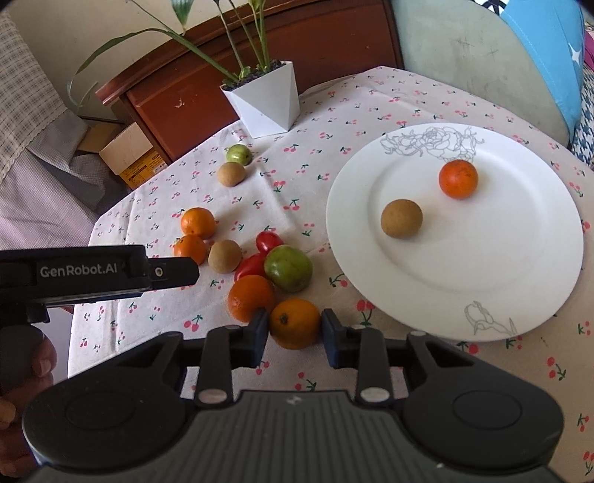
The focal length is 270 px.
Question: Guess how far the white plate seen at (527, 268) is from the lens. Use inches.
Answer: Approximately 5.1 inches.

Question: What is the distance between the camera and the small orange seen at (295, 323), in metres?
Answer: Approximately 0.130 metres.

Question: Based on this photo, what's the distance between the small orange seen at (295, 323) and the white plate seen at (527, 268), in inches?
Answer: Approximately 5.9 inches.

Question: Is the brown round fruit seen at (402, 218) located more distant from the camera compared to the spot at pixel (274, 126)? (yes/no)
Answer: No.

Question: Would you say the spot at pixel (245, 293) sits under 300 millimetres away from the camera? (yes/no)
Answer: Yes.

